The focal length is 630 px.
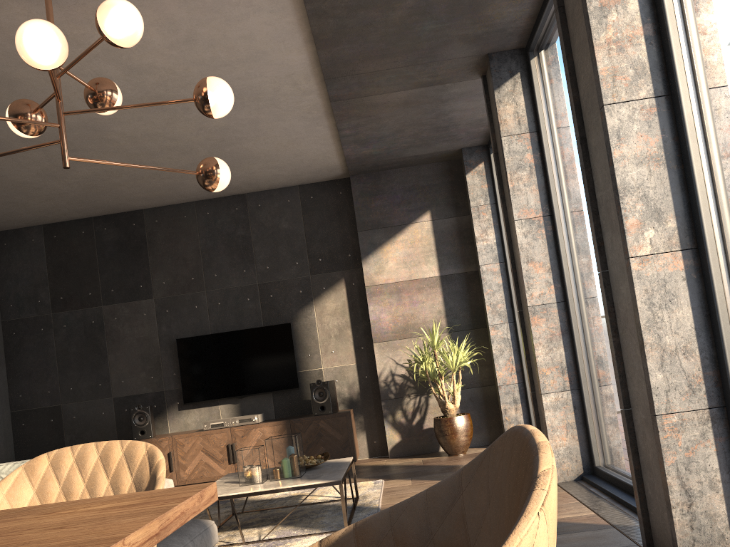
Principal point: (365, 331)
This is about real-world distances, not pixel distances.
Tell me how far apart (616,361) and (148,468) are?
2045 millimetres

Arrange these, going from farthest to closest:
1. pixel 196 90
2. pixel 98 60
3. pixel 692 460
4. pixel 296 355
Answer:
pixel 296 355 → pixel 98 60 → pixel 196 90 → pixel 692 460

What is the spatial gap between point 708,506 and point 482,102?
3.90 meters

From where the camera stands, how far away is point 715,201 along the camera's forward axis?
2.29m

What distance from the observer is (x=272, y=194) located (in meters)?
6.94

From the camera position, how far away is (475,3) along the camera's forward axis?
12.4 ft

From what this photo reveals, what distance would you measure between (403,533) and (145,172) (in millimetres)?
5786

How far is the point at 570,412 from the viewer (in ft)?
13.9

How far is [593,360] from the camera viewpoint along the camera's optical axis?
3987 millimetres

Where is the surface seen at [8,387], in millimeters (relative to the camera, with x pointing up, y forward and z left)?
(-629, 6979, 3956)

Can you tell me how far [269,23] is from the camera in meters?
3.76

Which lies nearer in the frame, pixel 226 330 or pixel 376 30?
pixel 376 30

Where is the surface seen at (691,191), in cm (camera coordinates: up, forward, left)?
(52, 237, -123)

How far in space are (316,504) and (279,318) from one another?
2771mm

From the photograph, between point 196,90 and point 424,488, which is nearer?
point 196,90

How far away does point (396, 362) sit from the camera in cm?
656

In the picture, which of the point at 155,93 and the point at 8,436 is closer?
the point at 155,93

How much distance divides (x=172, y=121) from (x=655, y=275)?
3.90m

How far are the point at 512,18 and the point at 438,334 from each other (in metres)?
3.26

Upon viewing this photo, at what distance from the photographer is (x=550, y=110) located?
4.14m

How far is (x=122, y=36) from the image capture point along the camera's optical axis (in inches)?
102

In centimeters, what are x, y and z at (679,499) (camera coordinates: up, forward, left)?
(-62, 233, -116)

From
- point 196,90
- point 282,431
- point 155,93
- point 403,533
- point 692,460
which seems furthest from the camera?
point 282,431
